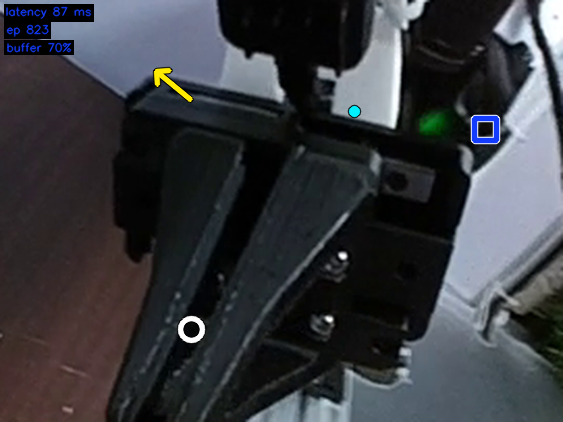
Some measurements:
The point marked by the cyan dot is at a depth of 19.2 centimeters.
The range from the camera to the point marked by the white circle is 15.5 centimeters.
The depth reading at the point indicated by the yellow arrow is 75.5 centimeters.
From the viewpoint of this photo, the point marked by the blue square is 29.9 centimeters away.
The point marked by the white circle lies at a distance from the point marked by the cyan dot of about 7.7 centimeters.
